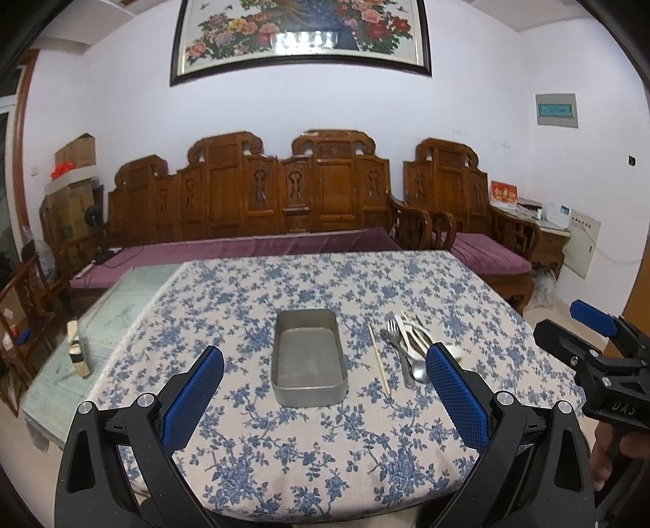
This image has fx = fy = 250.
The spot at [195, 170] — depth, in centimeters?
Approximately 138.3 centimeters

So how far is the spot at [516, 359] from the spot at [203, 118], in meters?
Approximately 1.942 meters

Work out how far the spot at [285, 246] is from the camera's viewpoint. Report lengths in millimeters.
Approximately 1312 millimeters

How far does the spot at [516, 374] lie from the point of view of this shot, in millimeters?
Approximately 378 millimeters

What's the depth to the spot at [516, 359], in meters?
Approximately 0.414 meters

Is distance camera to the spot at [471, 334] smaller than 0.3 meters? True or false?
False

